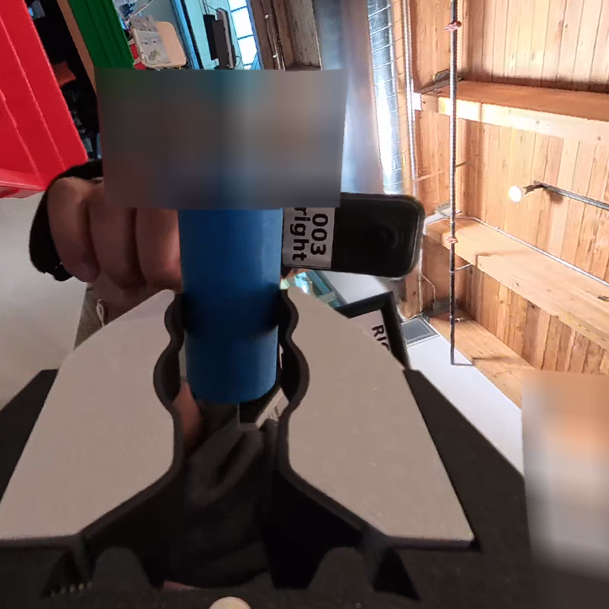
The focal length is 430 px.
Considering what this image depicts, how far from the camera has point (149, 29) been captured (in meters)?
2.274

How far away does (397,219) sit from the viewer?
247 millimetres

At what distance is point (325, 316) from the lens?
0.114 meters

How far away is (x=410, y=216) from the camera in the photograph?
24.5 cm

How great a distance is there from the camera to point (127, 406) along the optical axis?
7.8 centimetres

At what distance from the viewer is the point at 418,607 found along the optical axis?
0.170 feet

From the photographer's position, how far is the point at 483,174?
4294 millimetres

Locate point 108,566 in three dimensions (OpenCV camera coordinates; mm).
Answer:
(-26, 35, 52)

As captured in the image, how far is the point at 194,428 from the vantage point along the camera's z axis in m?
0.419

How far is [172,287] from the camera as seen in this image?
19.1 cm
